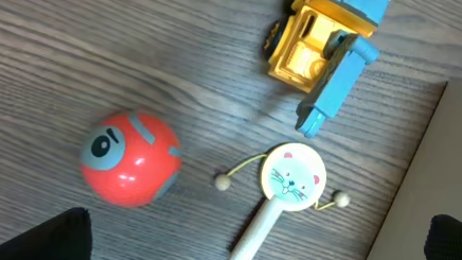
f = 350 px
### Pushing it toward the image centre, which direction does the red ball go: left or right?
Right.

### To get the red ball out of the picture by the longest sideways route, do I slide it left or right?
Right.

